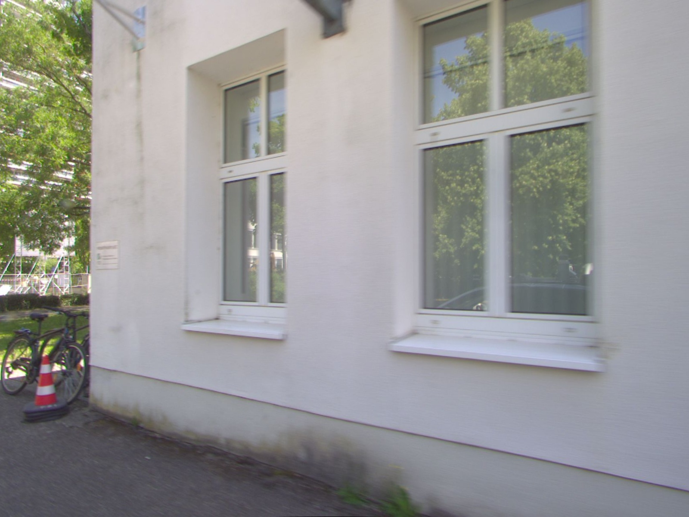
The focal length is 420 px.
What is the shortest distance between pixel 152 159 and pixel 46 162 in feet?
51.1

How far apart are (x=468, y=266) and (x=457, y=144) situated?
95 centimetres

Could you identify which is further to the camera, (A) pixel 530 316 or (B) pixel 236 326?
(B) pixel 236 326

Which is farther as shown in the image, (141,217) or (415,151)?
(141,217)

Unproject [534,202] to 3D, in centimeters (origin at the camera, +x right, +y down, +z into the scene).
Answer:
(139, -40, 317)

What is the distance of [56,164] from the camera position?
46.4ft

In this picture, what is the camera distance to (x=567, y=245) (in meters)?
2.96

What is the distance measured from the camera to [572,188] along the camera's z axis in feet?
10.1

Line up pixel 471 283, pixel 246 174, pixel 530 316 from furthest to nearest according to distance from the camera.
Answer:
1. pixel 246 174
2. pixel 471 283
3. pixel 530 316

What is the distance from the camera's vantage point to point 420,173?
123 inches

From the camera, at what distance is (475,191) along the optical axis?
342 cm

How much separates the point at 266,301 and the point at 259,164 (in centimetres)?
121

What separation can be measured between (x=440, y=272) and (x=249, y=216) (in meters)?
2.20

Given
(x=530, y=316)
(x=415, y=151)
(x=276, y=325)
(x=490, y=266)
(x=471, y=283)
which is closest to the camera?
(x=530, y=316)

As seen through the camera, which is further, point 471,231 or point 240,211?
point 240,211

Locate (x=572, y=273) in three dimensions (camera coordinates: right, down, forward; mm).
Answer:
(1580, 102, 3009)

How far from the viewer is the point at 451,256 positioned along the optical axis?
3479 mm

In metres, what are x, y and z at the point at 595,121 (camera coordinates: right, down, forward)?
(1.50, -0.79, 2.60)

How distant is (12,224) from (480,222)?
2118 centimetres

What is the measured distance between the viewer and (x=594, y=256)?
2.97 m

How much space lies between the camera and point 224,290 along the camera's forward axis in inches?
159

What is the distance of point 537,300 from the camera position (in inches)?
123

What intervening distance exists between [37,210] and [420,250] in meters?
22.6
